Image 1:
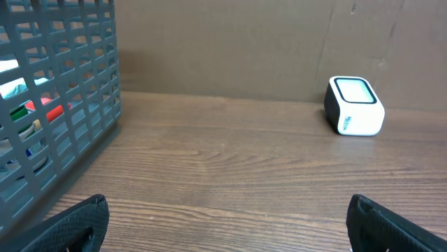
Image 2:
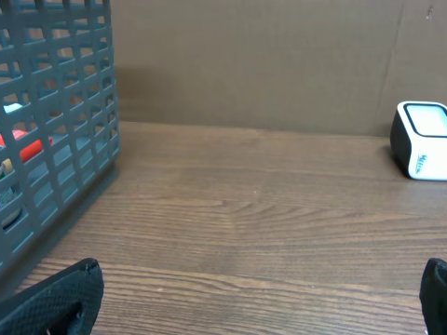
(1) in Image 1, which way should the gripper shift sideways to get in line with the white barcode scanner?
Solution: Right.
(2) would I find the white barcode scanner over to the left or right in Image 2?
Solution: Right.
